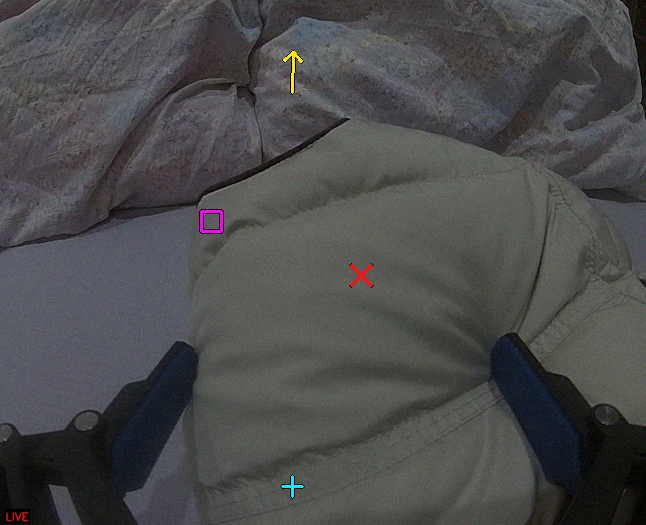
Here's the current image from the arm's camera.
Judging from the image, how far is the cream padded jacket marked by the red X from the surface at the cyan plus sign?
2.5 inches

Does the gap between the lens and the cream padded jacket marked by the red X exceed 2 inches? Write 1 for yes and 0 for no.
1

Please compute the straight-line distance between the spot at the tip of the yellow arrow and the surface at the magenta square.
9.3 inches

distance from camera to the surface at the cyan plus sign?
3.2 inches

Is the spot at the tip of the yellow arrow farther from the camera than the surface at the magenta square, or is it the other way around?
The spot at the tip of the yellow arrow

